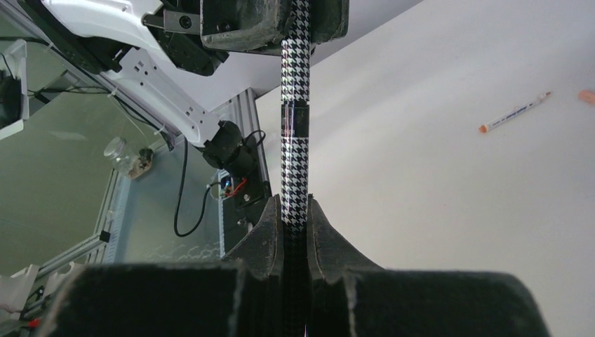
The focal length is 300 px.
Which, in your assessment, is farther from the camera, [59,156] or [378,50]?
[59,156]

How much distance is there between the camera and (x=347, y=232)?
50.1 centimetres

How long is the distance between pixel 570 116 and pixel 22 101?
3.254ft

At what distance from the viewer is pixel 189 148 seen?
2.868 ft

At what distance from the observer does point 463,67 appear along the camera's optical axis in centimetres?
56.9

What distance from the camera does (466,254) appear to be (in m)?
0.40

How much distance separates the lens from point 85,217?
1.48 m

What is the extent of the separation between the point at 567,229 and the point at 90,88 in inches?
39.26

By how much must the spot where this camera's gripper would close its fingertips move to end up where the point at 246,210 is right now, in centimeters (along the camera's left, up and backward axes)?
(10.9, -7.1, -47.8)

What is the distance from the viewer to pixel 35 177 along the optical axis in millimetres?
1339

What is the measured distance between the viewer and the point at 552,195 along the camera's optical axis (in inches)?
15.35

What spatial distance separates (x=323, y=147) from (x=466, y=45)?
1.140 ft

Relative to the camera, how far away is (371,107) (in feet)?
2.06

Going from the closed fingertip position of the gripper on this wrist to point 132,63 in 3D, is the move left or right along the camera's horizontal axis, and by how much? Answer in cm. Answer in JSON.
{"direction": "left", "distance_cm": 25.3}

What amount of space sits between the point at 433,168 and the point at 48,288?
1.02m

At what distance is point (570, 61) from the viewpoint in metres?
0.48

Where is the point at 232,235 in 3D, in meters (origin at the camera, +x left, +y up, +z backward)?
(0.137, -0.135, -0.613)

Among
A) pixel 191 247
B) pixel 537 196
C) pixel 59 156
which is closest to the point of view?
pixel 537 196

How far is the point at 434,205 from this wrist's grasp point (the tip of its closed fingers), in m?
0.37

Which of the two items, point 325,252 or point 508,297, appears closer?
point 508,297

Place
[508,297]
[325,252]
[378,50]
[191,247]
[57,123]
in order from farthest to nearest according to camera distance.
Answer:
[57,123]
[378,50]
[191,247]
[325,252]
[508,297]

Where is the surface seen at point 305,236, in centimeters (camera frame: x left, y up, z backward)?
(-0.2, -2.1, -9.5)

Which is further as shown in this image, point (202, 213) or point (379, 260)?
point (202, 213)

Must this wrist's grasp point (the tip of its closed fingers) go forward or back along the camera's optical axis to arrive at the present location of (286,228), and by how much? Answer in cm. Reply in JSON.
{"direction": "back", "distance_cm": 4.2}

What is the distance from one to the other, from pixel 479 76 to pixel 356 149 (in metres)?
0.26

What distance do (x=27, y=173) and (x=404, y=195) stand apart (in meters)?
1.59

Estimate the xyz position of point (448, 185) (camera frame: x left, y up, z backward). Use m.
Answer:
(-0.228, -0.026, -0.463)
